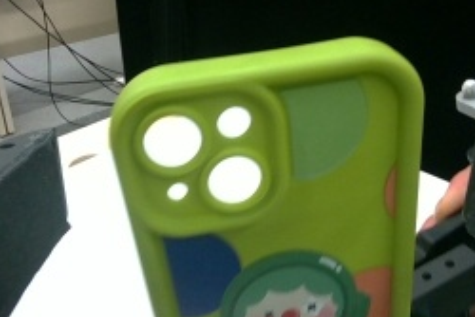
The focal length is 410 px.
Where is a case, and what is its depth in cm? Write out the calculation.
Position in the image: (276, 198)
Edge pixels: (122, 188), (417, 188)
Size in pixels = 417 - 122 = 295 px
Real size ~ 7.0 cm
Depth = focal length * real size / size in pixels = 410 * 7.0 / 295 = 9.7 cm
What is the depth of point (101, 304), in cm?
30.8
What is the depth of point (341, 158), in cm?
9.6
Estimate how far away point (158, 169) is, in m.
0.092
